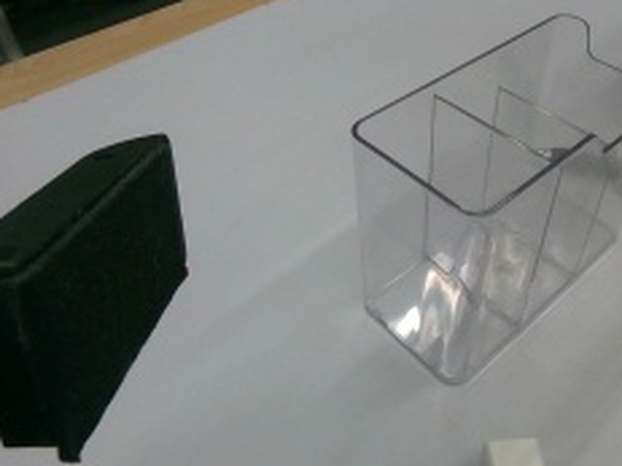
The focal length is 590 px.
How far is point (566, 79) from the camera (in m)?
0.27
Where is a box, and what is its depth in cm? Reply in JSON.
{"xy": [502, 154], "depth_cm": 21.4}
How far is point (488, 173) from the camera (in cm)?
22.7
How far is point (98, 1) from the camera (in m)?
1.85
